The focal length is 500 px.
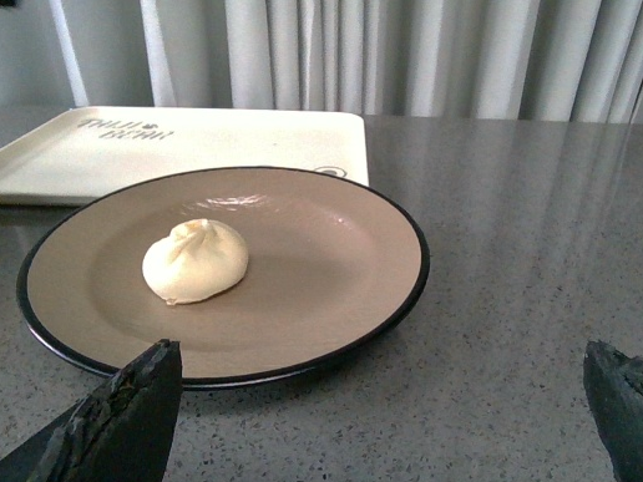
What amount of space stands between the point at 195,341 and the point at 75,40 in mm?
579

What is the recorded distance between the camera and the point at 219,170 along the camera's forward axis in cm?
38.2

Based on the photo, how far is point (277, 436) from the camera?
0.763 feet

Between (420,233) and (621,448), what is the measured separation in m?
0.22

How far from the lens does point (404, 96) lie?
2.382ft

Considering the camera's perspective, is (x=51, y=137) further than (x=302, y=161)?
Yes

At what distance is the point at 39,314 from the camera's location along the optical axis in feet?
0.76

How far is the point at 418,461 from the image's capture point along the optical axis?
0.22 metres

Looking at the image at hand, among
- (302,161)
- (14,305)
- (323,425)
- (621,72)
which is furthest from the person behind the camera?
(621,72)

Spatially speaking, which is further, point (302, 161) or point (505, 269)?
point (302, 161)

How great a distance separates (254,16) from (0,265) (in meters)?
0.44

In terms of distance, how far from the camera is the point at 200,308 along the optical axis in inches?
11.15

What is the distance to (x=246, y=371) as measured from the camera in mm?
206

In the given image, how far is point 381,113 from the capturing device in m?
0.72

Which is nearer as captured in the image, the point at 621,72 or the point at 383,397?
the point at 383,397

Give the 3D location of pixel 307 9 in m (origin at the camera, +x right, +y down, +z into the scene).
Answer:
(-0.018, -0.295, 0.630)

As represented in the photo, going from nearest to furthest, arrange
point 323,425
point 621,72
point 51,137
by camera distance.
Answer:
point 323,425
point 51,137
point 621,72

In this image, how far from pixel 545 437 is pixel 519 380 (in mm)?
37

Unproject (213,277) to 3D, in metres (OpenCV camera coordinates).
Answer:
(-0.059, 0.020, 0.273)

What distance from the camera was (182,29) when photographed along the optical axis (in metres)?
0.66

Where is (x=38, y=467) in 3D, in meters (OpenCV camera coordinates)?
(-0.037, 0.030, 0.065)

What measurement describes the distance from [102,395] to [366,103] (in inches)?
26.54

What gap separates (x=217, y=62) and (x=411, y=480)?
64.6 centimetres
